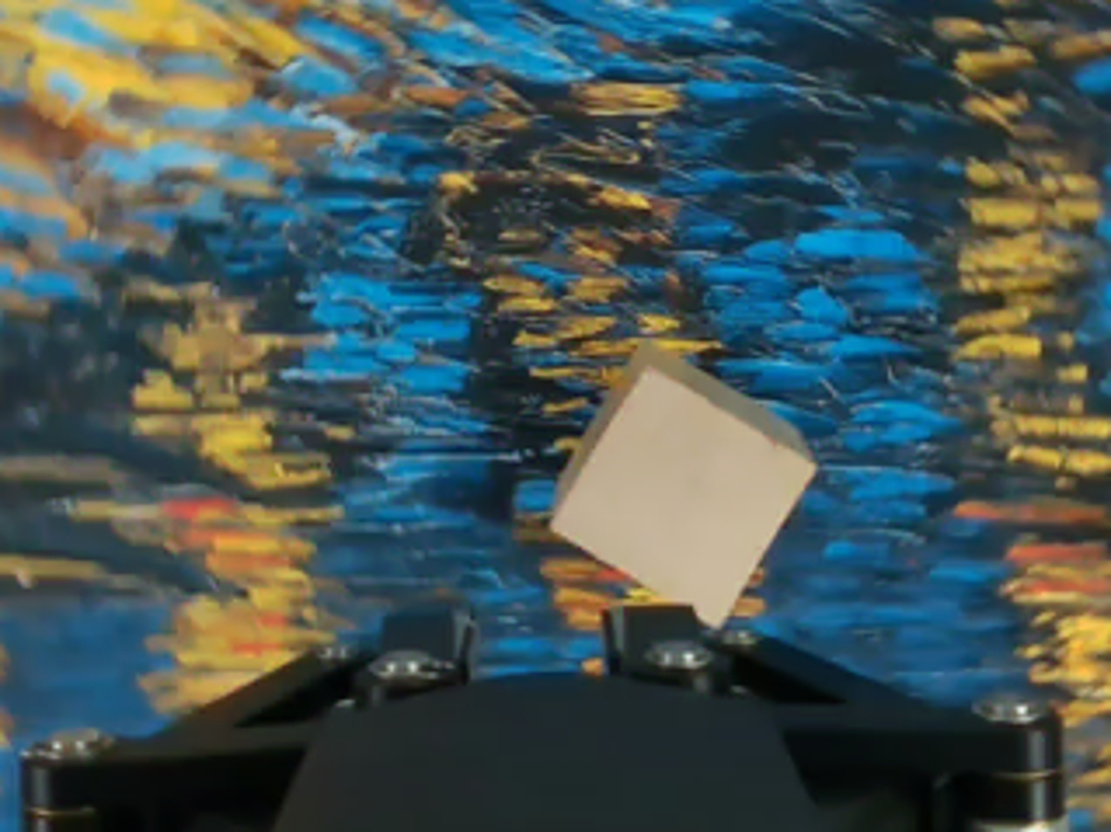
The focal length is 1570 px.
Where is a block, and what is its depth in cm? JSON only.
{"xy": [691, 471], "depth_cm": 45.8}
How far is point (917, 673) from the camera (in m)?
0.52
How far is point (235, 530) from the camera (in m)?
0.53
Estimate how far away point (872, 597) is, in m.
0.52
